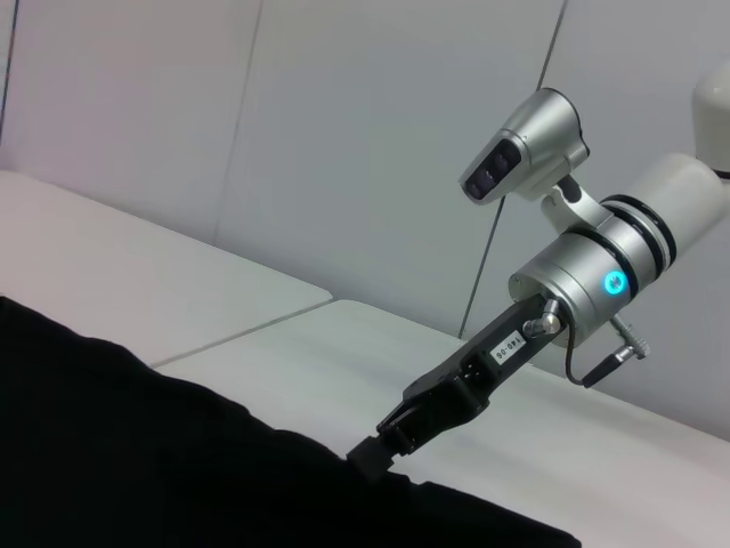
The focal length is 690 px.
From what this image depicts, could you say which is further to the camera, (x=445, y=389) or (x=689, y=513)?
(x=689, y=513)

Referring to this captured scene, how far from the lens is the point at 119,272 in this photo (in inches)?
30.55

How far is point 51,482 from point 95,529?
0.047m

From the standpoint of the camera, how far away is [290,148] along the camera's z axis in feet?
3.094

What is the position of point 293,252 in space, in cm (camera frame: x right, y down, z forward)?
(-8.9, -3.5, 96.6)

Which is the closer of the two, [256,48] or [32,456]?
[32,456]

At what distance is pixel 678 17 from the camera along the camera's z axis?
76.8cm

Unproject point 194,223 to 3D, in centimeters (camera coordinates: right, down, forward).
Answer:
(-23.7, -7.9, 101.0)

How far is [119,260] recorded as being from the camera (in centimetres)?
81.2

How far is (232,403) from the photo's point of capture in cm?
52.1

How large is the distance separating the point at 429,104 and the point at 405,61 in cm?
6.2

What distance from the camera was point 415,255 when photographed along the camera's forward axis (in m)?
0.908

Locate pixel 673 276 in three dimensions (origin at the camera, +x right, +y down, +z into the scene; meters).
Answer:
(0.364, -0.001, 0.808)

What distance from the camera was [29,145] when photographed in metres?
1.079

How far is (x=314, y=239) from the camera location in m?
0.953

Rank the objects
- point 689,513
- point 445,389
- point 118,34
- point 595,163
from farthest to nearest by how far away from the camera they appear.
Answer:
point 118,34, point 595,163, point 689,513, point 445,389

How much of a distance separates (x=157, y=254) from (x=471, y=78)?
446mm

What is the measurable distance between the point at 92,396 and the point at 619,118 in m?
0.634

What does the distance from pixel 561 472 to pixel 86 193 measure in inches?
31.69

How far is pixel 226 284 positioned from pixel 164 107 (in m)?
0.317

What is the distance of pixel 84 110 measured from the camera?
40.81 inches

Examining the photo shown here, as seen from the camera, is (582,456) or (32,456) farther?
(582,456)

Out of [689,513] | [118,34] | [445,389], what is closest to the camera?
[445,389]
